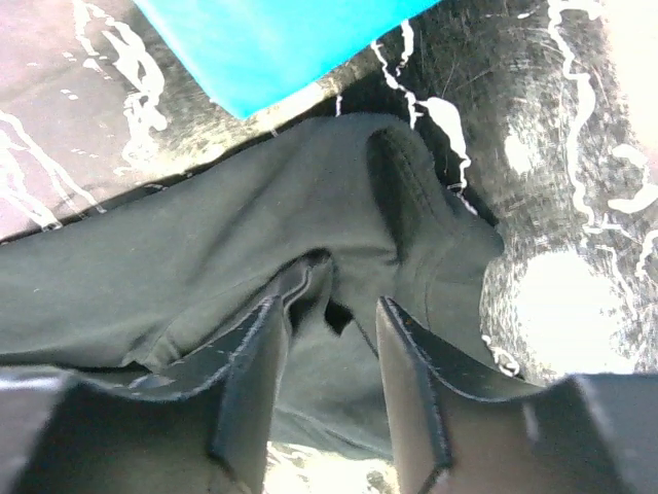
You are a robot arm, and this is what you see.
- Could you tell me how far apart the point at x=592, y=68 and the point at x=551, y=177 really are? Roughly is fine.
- roughly 40 mm
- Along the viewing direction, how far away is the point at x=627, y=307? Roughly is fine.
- roughly 186 mm
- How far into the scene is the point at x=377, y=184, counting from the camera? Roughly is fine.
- roughly 167 mm
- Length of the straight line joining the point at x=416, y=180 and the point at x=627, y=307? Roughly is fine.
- roughly 120 mm
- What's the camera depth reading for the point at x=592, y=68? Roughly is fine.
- roughly 127 mm
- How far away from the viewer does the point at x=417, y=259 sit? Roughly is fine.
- roughly 185 mm
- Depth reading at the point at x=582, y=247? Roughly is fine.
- roughly 171 mm
